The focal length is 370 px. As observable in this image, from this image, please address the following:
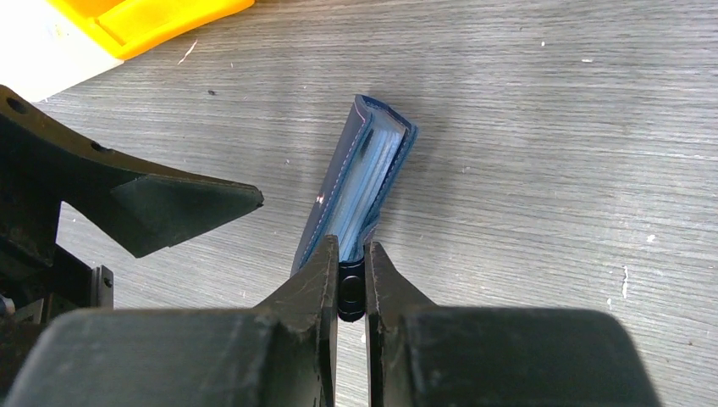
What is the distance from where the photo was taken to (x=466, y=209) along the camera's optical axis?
209 millimetres

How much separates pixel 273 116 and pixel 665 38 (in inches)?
8.39

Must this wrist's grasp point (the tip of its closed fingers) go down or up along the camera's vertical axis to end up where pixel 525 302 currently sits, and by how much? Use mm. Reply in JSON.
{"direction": "down", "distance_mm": 38}

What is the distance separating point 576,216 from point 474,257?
0.057m

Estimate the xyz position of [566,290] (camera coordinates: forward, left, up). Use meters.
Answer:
(0.195, -0.110, -0.046)

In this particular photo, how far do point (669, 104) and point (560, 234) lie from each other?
0.076 metres

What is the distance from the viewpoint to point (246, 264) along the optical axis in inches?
11.02

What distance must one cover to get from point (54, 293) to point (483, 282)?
20.8 centimetres

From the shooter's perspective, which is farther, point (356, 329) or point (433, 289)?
point (356, 329)

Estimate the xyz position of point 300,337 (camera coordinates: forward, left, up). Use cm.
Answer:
(5.0, 0.8, -1.8)

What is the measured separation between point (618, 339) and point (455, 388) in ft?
0.052

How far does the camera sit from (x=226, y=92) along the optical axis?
26.0 centimetres

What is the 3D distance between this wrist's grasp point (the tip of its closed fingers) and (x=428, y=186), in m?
0.082

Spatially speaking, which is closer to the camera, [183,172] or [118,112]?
[183,172]

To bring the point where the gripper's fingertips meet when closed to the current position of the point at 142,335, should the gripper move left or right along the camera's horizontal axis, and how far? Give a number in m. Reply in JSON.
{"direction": "left", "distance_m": 0.017}

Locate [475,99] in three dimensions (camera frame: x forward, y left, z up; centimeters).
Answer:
(19.6, -6.1, 5.7)

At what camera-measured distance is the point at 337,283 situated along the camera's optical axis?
0.362 ft

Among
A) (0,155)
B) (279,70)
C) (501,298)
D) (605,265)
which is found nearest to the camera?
(0,155)

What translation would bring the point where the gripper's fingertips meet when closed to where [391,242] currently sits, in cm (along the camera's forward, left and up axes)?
(8.0, -2.2, -0.6)

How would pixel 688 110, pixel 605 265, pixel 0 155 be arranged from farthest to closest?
pixel 605 265, pixel 688 110, pixel 0 155

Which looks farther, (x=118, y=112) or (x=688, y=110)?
(x=118, y=112)

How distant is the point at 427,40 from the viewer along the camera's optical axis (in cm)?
20.1

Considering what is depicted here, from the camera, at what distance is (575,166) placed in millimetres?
184

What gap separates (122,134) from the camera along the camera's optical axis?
0.309m

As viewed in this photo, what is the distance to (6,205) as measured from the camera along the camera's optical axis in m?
0.133

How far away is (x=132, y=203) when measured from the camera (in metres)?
0.178

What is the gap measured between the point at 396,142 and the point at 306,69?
11.1cm
